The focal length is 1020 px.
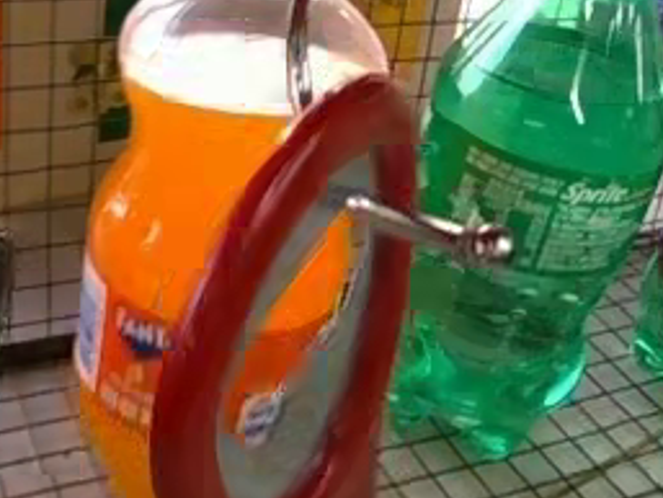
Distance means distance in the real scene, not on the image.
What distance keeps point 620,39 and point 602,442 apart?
130 millimetres

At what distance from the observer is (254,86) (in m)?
0.201

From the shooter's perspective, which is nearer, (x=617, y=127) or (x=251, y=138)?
(x=251, y=138)

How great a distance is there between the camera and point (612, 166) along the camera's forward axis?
254 mm

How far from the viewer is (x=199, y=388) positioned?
0.295 feet

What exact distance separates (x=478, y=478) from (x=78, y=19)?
20.1 cm

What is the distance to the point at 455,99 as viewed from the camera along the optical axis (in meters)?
0.264

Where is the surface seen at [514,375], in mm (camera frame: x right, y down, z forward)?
(50, 34, 288)

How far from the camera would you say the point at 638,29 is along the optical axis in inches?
9.98

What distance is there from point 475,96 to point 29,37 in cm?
16.5

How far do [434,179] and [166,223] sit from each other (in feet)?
0.280

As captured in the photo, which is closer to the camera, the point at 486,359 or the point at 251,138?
the point at 251,138

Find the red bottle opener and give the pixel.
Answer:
[277, 354]

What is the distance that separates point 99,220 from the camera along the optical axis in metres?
0.237

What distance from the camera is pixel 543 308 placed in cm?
27.4

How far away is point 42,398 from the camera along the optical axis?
28.6cm

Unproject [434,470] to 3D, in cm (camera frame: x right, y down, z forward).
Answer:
(2.9, 6.3, 29.7)
